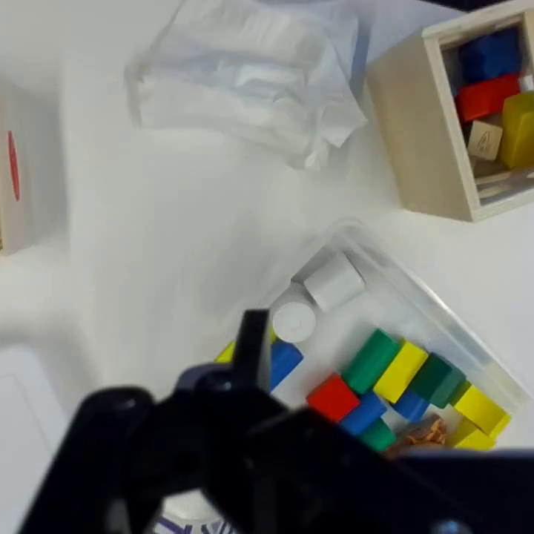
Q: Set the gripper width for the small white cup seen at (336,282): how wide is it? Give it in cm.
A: 4.6 cm
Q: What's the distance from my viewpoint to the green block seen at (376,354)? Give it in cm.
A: 52.1 cm
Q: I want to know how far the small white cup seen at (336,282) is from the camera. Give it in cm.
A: 48.5 cm
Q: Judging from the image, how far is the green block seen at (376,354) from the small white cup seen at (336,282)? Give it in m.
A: 0.088 m
